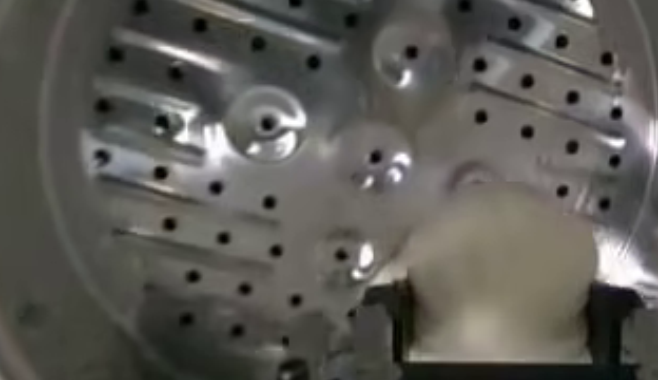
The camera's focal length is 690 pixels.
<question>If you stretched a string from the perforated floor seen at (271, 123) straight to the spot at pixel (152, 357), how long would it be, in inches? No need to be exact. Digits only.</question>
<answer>5</answer>
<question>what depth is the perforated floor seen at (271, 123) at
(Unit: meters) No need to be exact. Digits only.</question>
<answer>0.32</answer>
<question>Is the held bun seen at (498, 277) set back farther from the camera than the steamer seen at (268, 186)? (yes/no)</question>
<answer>No.</answer>
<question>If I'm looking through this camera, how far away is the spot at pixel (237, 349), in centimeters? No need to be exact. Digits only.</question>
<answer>36</answer>
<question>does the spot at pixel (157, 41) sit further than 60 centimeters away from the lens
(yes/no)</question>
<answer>No.</answer>
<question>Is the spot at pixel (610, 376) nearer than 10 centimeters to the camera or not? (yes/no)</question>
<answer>No.</answer>
